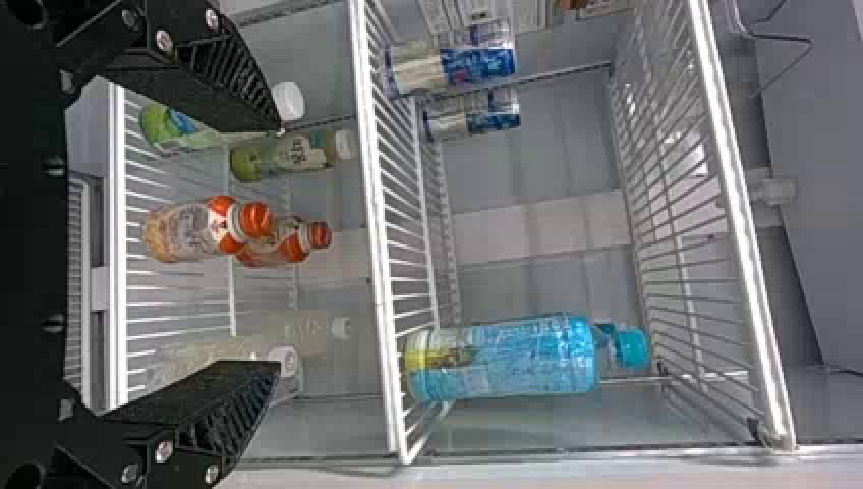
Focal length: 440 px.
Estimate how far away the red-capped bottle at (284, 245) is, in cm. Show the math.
Actual size ≈ 5.8 cm
Endpoints: (280, 221), (287, 263)
Size in the image = sqrt((287 - 280)^2 + (263 - 221)^2) = 43 px
Depth = focal length * actual size / size in the image = 440 * 5.8 / 43 = 59.3 cm
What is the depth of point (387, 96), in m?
0.452
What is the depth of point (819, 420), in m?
0.372
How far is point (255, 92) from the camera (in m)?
0.152
